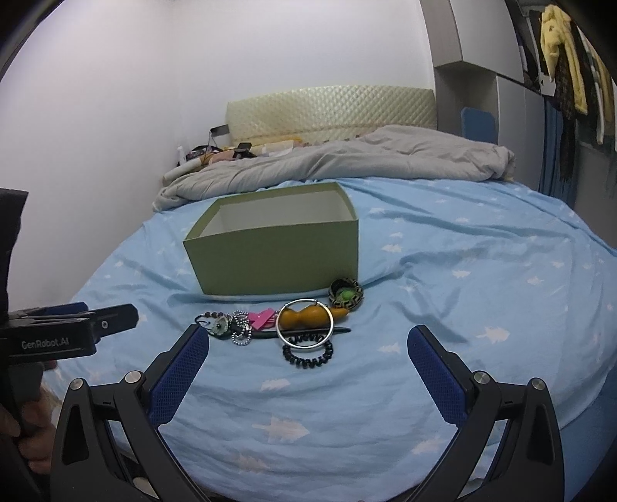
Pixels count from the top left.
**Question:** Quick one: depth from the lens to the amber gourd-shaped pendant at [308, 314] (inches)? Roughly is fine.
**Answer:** 11 inches

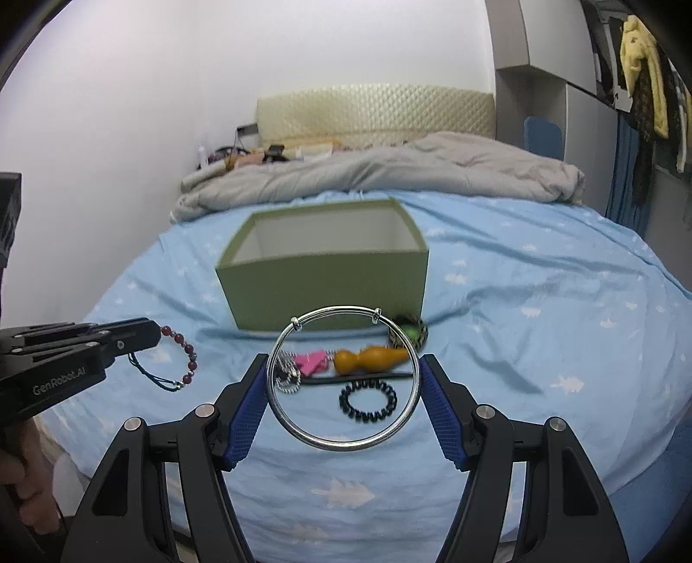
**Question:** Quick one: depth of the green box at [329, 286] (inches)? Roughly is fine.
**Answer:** 12 inches

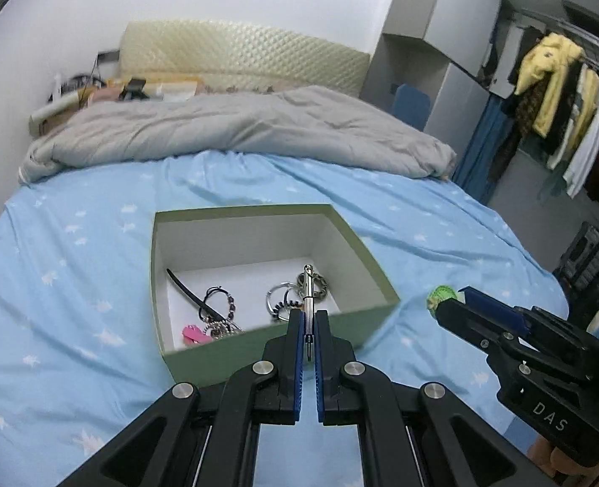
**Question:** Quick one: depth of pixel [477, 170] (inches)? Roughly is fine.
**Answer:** 78 inches

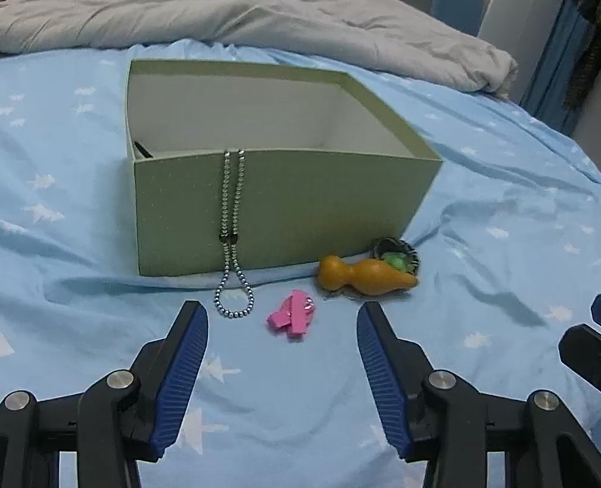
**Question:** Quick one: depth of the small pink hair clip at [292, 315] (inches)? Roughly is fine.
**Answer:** 10 inches

